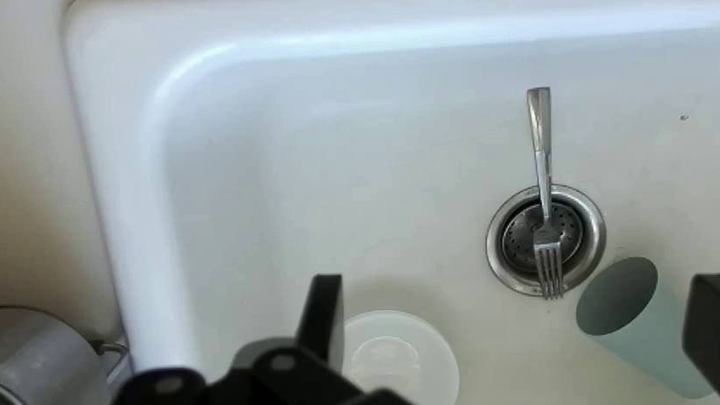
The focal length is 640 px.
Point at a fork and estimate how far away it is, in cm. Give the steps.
Pixel: (548, 233)
Edges: (540, 87), (549, 298)
Span in pixels = sqrt((549 - 540)^2 + (298 - 87)^2) = 211 px
Actual span ≈ 19.8 cm
Depth = focal length * actual span / span in pixels = 640 * 19.8 / 211 = 60.1 cm
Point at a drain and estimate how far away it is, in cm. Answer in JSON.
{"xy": [517, 219], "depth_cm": 58.3}
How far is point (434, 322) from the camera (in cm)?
61.3
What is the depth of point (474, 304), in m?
0.61
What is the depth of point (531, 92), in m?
0.54
